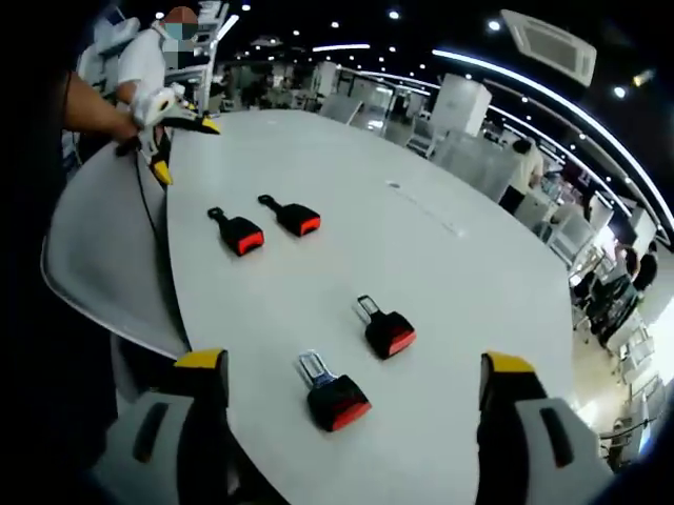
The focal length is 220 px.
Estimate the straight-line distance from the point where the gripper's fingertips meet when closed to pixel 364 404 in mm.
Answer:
89

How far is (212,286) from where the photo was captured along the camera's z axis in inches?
10.07

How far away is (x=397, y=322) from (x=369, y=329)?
35 millimetres

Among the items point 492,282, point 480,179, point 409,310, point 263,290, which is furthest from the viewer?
point 480,179

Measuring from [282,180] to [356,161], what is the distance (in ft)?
1.11

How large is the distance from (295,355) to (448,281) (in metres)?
0.29

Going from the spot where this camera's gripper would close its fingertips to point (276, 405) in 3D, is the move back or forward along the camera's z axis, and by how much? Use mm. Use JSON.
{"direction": "forward", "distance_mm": 50}

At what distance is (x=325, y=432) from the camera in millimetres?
165

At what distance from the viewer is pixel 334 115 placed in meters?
1.52

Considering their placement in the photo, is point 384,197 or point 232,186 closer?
point 232,186

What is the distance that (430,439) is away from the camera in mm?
169

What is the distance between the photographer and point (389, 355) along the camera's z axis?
233 millimetres

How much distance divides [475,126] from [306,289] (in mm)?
5187

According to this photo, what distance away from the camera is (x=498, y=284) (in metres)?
0.40

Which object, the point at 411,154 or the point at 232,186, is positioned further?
the point at 411,154

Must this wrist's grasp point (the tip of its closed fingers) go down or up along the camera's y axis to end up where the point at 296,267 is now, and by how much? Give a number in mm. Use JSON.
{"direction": "up", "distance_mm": 47}

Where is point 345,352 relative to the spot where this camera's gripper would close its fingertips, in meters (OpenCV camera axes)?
(-0.002, 0.046, 0.111)

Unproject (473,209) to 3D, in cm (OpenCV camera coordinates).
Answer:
(46.8, -17.4, 70.0)

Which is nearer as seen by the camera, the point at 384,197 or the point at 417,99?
the point at 384,197

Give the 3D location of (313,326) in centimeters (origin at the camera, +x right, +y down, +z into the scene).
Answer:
(-3.7, 8.2, 25.4)

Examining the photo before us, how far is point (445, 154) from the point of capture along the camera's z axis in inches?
40.75

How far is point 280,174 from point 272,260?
32.3cm

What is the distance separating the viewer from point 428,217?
0.54 metres

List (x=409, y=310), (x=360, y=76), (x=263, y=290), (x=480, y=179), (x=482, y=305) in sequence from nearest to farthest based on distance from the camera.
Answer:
(x=263, y=290) → (x=409, y=310) → (x=482, y=305) → (x=480, y=179) → (x=360, y=76)

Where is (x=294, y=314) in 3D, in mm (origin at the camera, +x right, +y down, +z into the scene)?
(-60, 68, 260)

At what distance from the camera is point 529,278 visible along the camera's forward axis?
1.519 ft

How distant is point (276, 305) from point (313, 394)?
12.1 centimetres
